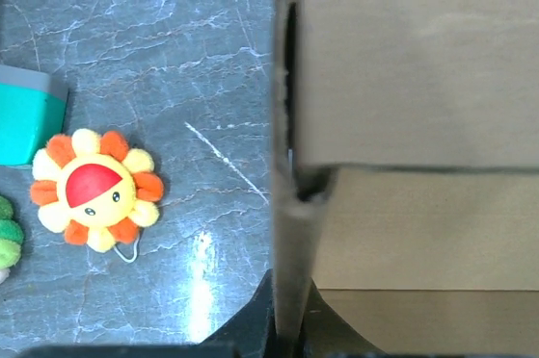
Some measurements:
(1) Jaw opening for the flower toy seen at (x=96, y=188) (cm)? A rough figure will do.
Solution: 7
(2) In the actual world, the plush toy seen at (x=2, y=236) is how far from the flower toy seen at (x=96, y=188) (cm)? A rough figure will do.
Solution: 6
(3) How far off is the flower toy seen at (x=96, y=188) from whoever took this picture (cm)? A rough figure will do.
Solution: 20
